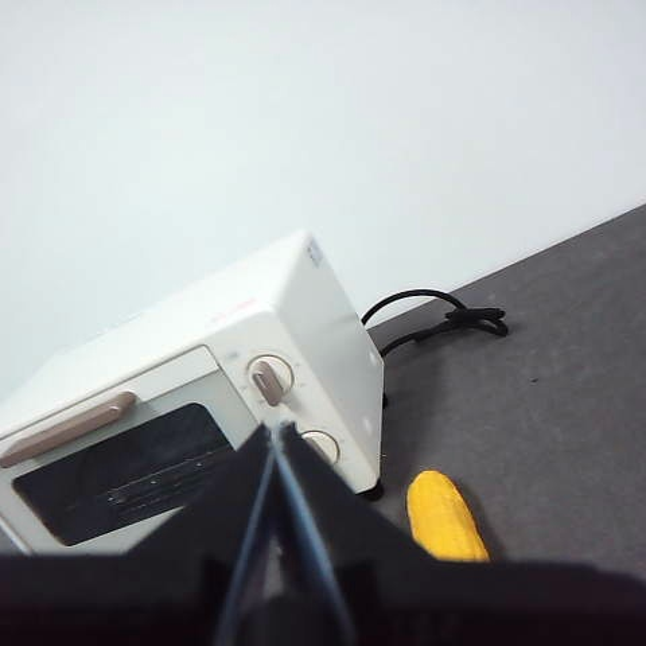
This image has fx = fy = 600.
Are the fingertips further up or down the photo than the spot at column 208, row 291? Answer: Down
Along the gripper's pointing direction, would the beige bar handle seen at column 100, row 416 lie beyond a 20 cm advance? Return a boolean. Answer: True
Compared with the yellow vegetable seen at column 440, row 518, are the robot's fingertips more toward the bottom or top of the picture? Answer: Top
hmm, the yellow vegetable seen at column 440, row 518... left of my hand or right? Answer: right
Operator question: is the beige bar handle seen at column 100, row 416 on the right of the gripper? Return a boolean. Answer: False
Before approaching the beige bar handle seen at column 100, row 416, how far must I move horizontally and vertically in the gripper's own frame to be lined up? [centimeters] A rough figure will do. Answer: left: 14 and down: 17
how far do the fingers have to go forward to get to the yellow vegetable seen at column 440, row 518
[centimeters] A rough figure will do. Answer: 22
